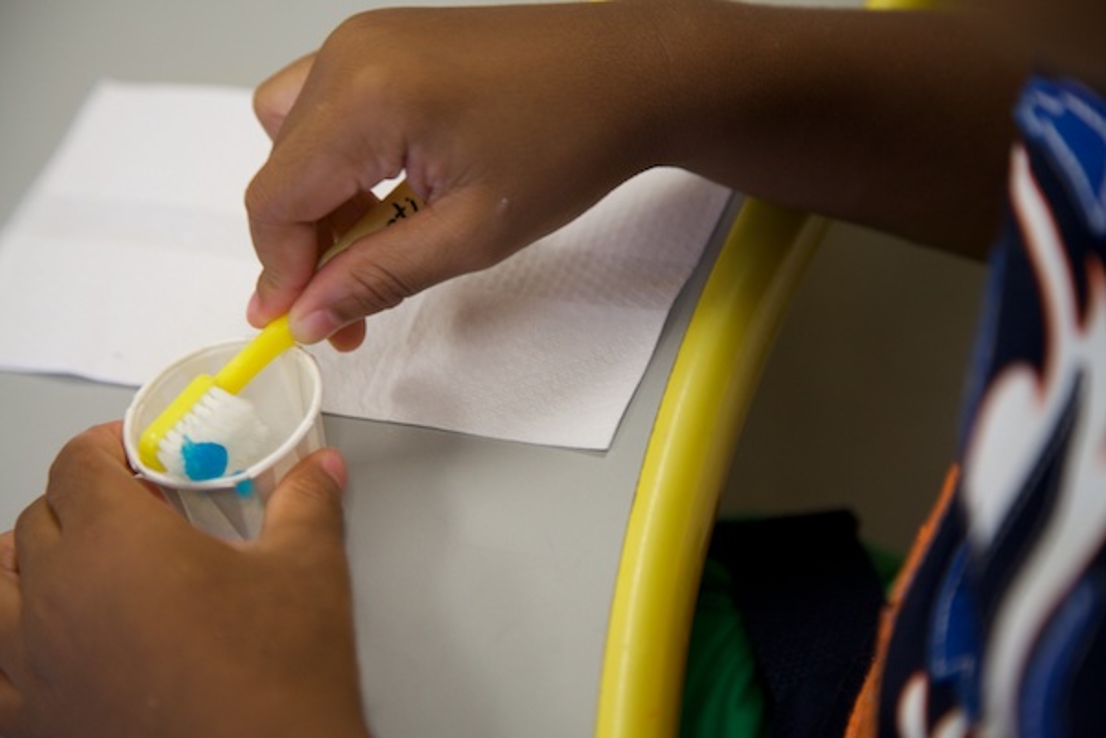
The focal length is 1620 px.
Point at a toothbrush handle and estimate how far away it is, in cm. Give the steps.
Location: (281, 327)
Edges: (223, 388), (410, 187)
Size in the image = sqrt((410 - 223)^2 + (388 - 187)^2) = 275 px
Physical size: about 6.9 cm
Depth = focal length * physical size / size in the image = 1620 * 6.9 / 275 = 40.6 cm
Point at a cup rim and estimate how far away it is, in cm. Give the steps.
Location: (255, 465)
Edges: (128, 456), (321, 392)
Size in the image = sqrt((321 - 128)^2 + (456 - 392)^2) = 203 px
Physical size: about 4.9 cm
Depth = focal length * physical size / size in the image = 1620 * 4.9 / 203 = 39.1 cm
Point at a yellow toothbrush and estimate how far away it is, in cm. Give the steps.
Location: (257, 347)
Edges: (142, 462), (411, 192)
Size in the image = sqrt((411 - 142)^2 + (462 - 192)^2) = 381 px
Physical size: about 9.4 cm
Depth = focal length * physical size / size in the image = 1620 * 9.4 / 381 = 40.0 cm
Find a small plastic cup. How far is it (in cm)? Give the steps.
Location: (271, 406)
Edges: (170, 502), (314, 358)
Size in the image = sqrt((314 - 170)^2 + (502 - 358)^2) = 204 px
Physical size: about 5.0 cm
Depth = focal length * physical size / size in the image = 1620 * 5.0 / 204 = 39.7 cm
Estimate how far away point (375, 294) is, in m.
0.41
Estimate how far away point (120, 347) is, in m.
0.46
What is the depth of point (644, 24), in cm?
42.7
